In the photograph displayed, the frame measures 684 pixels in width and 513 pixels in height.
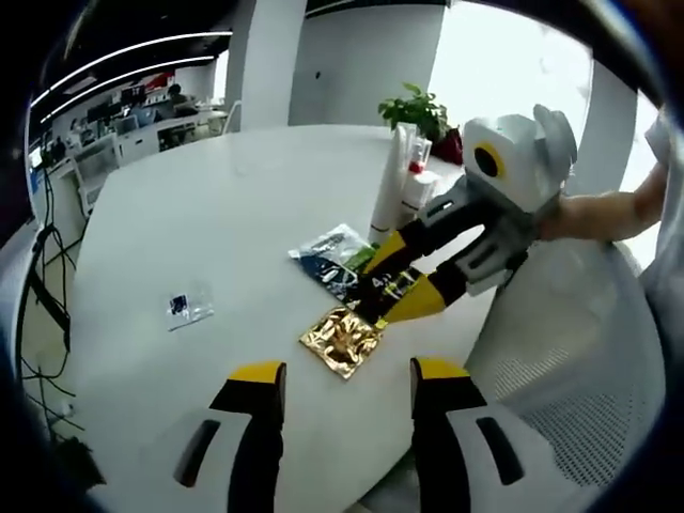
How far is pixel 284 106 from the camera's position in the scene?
2454 millimetres

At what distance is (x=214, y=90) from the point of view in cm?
366.8

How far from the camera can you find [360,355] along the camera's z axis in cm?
21.0

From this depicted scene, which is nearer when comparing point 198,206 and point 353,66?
point 198,206

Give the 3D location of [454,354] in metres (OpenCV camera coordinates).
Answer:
(0.124, 0.112, 0.221)

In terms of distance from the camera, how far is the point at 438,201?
183 mm

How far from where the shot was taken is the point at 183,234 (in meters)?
0.30

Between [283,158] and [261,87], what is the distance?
2.42 meters

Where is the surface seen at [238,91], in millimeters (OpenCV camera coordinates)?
(-1284, -1973, 1938)

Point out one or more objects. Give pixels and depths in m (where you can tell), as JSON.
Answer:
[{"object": "potted plant", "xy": [417, 107], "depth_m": 0.873}, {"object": "white mesh chair", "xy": [577, 353]}, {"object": "small clear sachet", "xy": [189, 307]}, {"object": "round white table", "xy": [214, 203], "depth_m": 0.383}, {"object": "gold sachet", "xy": [340, 340], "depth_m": 0.220}]

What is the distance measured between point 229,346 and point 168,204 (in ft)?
1.21

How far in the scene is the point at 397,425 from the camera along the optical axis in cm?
15.8

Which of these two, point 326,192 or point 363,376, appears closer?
point 363,376

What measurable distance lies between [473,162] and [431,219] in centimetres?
6.1

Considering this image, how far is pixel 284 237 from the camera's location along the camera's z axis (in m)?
0.33

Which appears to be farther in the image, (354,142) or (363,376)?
(354,142)

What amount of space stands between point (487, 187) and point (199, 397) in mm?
299

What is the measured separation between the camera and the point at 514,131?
93mm
